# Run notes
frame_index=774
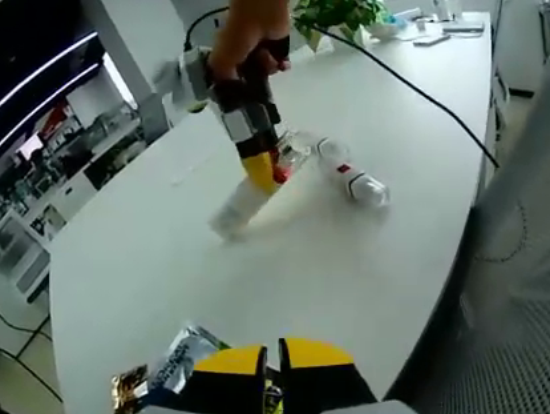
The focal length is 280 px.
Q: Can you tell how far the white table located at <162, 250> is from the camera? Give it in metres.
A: about 0.440m
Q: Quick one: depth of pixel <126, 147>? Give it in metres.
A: about 2.756m
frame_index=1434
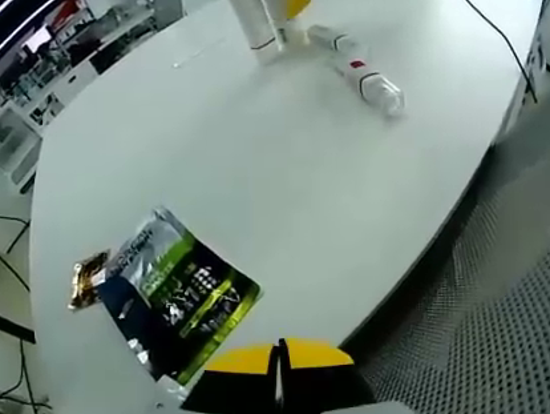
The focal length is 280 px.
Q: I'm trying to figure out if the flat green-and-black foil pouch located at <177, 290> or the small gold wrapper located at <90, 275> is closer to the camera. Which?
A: the flat green-and-black foil pouch
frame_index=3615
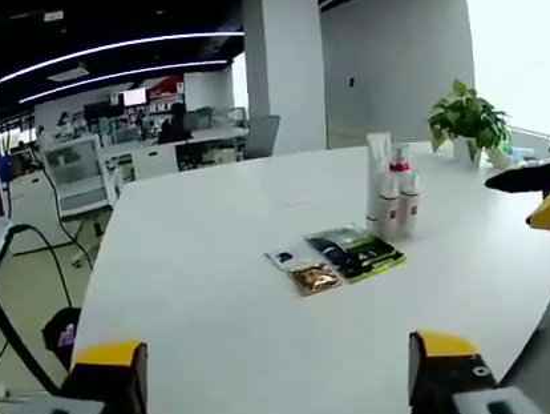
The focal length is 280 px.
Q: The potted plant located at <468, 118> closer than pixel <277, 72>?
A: yes
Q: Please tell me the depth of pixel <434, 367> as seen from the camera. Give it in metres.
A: about 0.076m
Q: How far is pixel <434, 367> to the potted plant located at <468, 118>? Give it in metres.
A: about 1.232m
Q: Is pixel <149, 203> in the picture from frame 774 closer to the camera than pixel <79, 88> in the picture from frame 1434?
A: yes
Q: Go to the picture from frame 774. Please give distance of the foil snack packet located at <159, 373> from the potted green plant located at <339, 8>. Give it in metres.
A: about 1.200m
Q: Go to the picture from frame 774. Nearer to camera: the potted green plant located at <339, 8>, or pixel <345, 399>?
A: pixel <345, 399>
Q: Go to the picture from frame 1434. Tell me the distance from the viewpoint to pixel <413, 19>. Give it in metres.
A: about 0.388m
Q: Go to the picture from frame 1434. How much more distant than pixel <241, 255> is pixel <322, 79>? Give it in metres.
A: about 0.109m
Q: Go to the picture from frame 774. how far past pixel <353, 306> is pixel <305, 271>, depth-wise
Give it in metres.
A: about 0.054m
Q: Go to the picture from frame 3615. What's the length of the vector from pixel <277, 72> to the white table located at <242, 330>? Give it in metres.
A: about 3.186m
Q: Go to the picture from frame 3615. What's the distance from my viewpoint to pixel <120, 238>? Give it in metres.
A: about 0.553m
